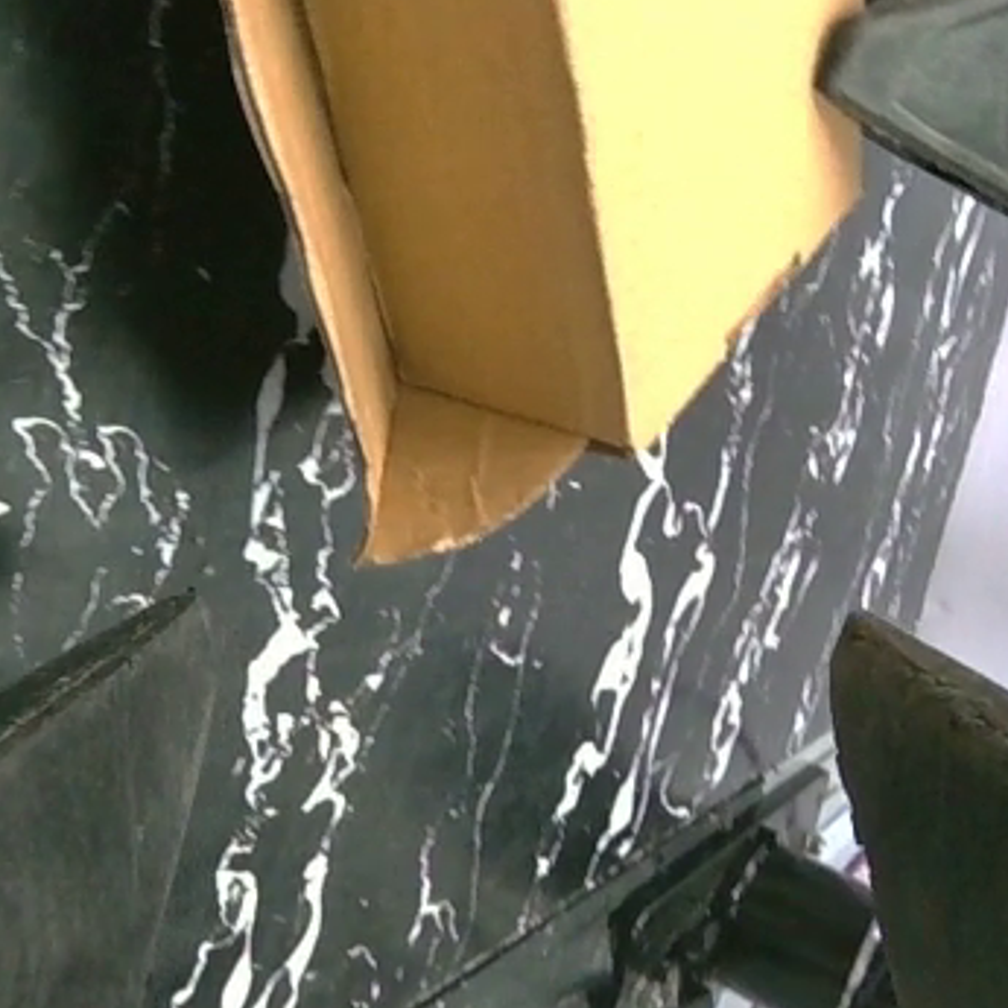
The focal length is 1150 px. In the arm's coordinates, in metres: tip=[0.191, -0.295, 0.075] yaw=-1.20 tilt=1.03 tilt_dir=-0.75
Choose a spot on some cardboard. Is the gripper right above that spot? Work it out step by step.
Cardboard: at (533, 10)
Where the gripper would land: (197, 506)
Error right in the image ≈ 0.021 m
Error up in the image ≈ 0.073 m
Image right, in the arm's axes = (cos(yaw), sin(yaw)) = (cos(-1.20), sin(-1.20)) = (0.362, -0.932)
Image up, in the arm's axes = (-sin(yaw), cos(yaw)) = (0.932, 0.362)
Move = error right × image right + error up × image up = 0.021 × (0.362, -0.932) + 0.073 × (0.932, 0.362) = (0.076, 0.007) m
Goal = tip + move = (0.191, -0.295) + (0.076, 0.007) = (0.267, -0.288) m
Distance to move = √(0.076² + 0.007²) = 0.076 m
Lined up (within 0.02 m)? 0.076 ≥ 0.02, so no
